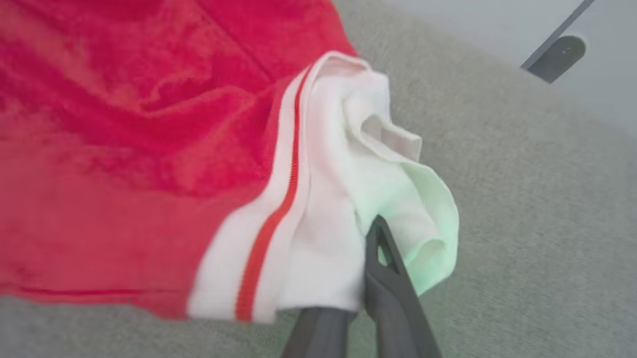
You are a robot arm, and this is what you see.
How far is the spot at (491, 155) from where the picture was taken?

About 21.5 centimetres from the camera.

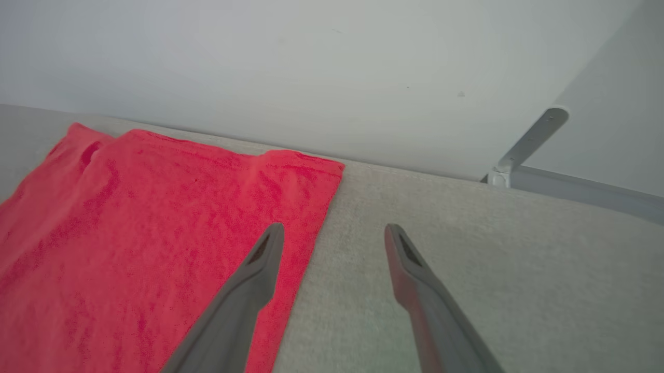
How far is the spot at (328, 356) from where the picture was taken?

About 18.5 centimetres from the camera.

